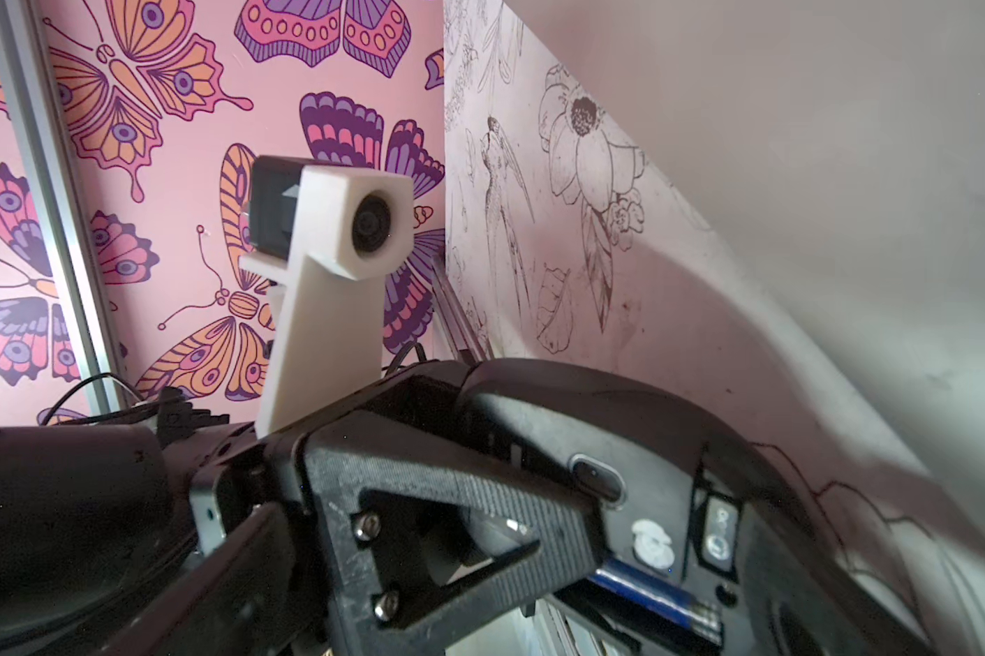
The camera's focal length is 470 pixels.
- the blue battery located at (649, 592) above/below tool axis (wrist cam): down 24 mm
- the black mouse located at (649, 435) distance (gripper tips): 36 mm
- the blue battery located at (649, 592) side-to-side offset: right 31 mm
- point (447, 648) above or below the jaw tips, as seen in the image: below
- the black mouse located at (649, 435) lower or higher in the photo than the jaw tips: higher
